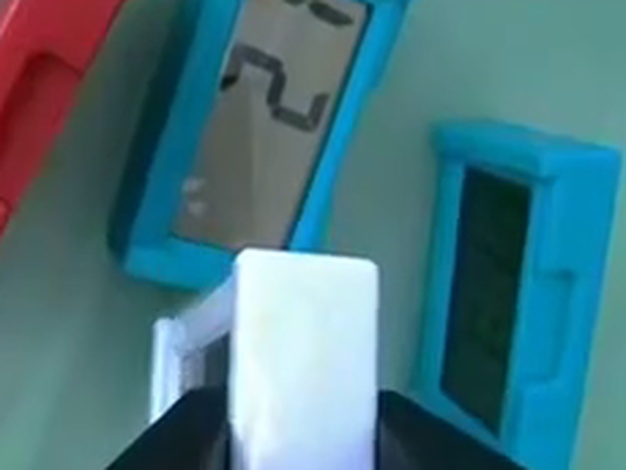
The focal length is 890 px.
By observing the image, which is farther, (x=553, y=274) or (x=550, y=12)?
(x=550, y=12)

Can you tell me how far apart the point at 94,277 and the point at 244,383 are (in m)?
0.081

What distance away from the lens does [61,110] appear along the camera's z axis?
0.135m

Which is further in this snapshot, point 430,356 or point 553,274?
point 430,356

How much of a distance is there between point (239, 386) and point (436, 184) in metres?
0.108

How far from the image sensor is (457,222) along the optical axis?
0.613 feet

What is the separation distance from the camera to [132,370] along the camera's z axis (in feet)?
0.573

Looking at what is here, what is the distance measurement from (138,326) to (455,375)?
6.7 centimetres

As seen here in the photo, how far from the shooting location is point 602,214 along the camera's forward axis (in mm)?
168

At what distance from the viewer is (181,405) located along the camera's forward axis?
97 millimetres

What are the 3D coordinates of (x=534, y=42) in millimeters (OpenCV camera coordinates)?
(45, -40, 194)

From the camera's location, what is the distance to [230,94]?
0.155 meters

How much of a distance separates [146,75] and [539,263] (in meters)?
0.079

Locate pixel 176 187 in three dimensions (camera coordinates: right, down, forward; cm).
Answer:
(-2.4, -0.8, 15.3)

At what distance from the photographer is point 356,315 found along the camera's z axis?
98 mm

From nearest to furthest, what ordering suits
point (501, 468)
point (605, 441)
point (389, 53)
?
point (501, 468)
point (389, 53)
point (605, 441)

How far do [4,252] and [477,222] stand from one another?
0.092 meters

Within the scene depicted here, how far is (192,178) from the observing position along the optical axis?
0.156 m

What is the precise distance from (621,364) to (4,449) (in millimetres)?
150

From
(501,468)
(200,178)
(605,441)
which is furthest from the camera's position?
(605,441)

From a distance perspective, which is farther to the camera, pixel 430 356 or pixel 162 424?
pixel 430 356

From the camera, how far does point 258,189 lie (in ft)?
0.532

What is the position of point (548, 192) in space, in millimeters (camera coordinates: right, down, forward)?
(41, -7, 162)
